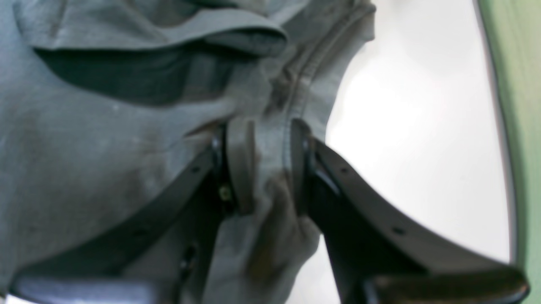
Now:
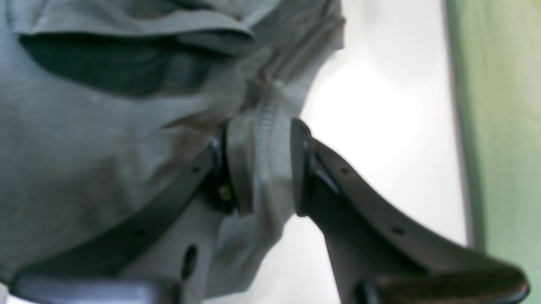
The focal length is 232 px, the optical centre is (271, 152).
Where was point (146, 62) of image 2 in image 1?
[166, 66]
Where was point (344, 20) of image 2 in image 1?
[373, 8]
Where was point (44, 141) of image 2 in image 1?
[66, 156]
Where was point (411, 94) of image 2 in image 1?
[448, 85]
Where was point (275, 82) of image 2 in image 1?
[302, 80]
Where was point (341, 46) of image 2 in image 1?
[372, 37]
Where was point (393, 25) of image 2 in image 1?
[424, 11]
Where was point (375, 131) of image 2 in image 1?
[411, 128]
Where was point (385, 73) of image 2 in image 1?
[419, 64]
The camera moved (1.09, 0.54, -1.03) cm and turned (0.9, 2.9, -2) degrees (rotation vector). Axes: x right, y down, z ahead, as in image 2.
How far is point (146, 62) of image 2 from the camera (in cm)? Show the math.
Same point in image 1: (166, 66)
Lens distortion: small
Corrected for the turn = (166, 66) rotated by (-0.9, -2.9, 2) degrees = (155, 64)
Disparity in x = 155 - 146 = 9 px, too small to triangulate
Depth ≈ 14.0 cm
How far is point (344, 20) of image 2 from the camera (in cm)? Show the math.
Same point in image 1: (373, 8)
Lens distortion: small
Corrected for the turn = (373, 8) rotated by (-0.9, -2.9, 2) degrees = (363, 19)
Disparity in x = 363 - 344 = 19 px
Pixels from centre = 363 - 271 = 92 px
Depth = (focal length × move right - pixels from centre × move ahead) / disparity = (232 × 1.09 - 92 × (-1.03)) / 19 = (252.88 - (-94.76)) / 19 = 347.64 / 19 = 18.3 cm
